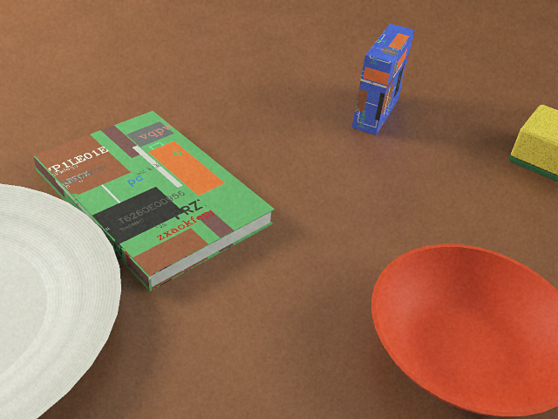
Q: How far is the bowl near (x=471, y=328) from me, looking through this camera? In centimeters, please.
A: About 47.2 cm
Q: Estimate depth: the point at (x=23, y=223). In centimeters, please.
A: About 50.6 cm
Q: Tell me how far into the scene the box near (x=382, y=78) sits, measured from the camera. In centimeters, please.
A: About 61.5 cm
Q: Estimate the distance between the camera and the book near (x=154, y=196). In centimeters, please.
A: About 53.4 cm
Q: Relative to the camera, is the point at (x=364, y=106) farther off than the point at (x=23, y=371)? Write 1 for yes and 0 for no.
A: 1
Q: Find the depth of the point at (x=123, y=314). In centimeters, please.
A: About 46.2 cm
